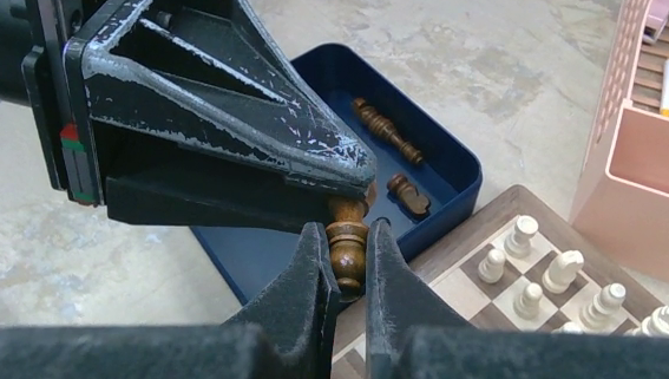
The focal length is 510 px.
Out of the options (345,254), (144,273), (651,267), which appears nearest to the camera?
(345,254)

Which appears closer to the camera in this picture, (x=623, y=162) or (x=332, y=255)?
(x=332, y=255)

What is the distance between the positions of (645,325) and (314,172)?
23.9 centimetres

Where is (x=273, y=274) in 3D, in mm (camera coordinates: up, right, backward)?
(-61, -44, -374)

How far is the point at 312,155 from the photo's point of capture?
0.147 m

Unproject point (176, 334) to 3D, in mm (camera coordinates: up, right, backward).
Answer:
(-10, -11, -35)

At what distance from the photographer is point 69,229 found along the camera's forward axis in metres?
0.410

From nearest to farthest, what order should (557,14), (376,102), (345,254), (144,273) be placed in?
(345,254) < (144,273) < (376,102) < (557,14)

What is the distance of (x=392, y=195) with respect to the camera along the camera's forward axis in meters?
0.403

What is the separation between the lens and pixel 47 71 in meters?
0.140

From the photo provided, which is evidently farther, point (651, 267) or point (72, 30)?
point (651, 267)

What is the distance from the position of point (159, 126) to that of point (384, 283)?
80mm

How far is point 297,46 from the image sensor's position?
1.685 ft

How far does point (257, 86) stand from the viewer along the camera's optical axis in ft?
0.513

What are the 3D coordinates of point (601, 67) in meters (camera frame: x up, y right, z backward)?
(0.115, 0.252, -0.471)

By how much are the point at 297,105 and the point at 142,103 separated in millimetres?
46

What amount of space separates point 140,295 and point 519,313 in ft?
0.858

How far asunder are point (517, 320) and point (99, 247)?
308mm

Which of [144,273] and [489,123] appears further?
[489,123]

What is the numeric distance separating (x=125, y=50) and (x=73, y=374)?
0.405ft

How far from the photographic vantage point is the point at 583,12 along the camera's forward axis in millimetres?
516

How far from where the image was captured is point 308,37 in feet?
1.703

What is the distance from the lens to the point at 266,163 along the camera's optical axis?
0.146m
